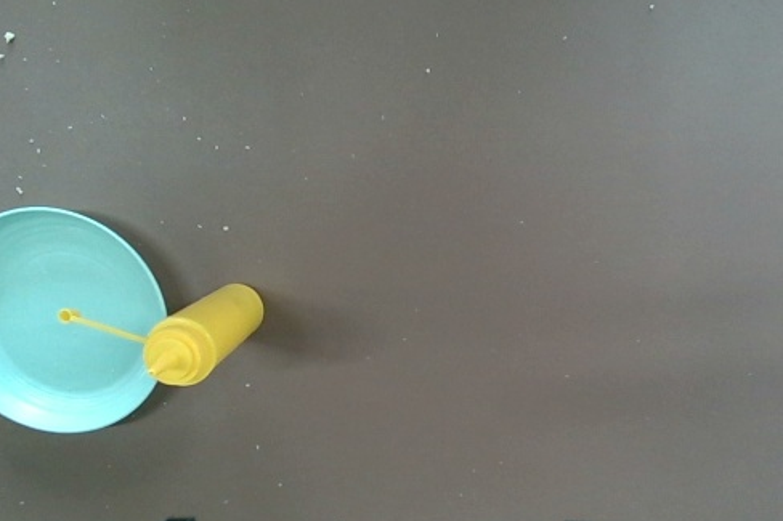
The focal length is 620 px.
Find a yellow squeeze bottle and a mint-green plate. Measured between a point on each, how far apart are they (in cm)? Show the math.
Yellow squeeze bottle: at (193, 339), depth ≈ 40.6 cm
Mint-green plate: at (55, 375), depth ≈ 55.8 cm
Gap across the image ≈ 18.8 cm
Depth gap = 55.8 − 40.6 = 15.2 cm
Distance = √(gap across the image² + depth gap²) = √(18.8² + 15.2²) = 24.2 cm
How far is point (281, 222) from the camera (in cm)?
53.3
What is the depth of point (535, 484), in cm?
58.2
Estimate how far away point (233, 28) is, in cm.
50.1
